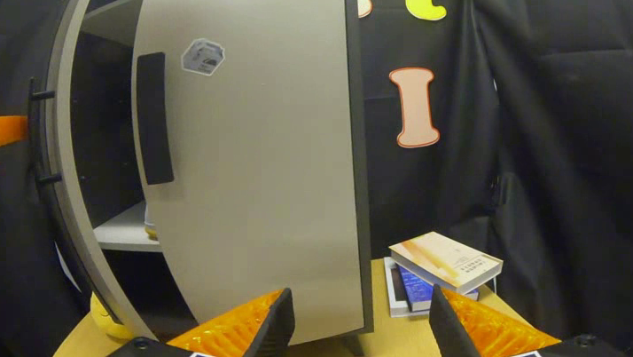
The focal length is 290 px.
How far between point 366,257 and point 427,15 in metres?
0.959

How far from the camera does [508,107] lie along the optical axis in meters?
0.751

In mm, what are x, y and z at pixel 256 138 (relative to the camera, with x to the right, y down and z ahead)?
(-63, -47, 288)

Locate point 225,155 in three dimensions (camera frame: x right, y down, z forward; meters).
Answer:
(-0.096, -0.026, 0.284)

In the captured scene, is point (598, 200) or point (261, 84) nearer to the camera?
point (261, 84)

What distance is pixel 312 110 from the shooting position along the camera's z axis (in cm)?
29.5

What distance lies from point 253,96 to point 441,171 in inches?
31.73

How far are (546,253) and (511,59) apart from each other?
748 mm

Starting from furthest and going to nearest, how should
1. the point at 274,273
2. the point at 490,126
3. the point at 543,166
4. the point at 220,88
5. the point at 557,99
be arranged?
the point at 490,126 → the point at 543,166 → the point at 557,99 → the point at 274,273 → the point at 220,88

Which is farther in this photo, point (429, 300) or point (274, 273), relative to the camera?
point (429, 300)

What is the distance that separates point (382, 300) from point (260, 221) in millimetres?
484

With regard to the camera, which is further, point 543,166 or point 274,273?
point 543,166

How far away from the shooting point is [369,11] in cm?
77.9

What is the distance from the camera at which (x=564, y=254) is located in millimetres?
581

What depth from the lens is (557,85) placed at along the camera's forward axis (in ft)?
1.727

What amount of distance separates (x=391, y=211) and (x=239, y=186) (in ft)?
2.217

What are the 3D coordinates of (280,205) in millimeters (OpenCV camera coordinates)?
(-40, 34, 311)

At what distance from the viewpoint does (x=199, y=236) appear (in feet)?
0.979

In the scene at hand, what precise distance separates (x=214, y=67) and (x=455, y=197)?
0.911 meters

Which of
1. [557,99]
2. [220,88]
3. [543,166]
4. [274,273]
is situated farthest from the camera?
[543,166]

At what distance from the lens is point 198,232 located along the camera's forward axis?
297 millimetres

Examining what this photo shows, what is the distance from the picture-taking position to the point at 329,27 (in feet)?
0.903

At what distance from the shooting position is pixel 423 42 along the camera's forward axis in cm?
81.3
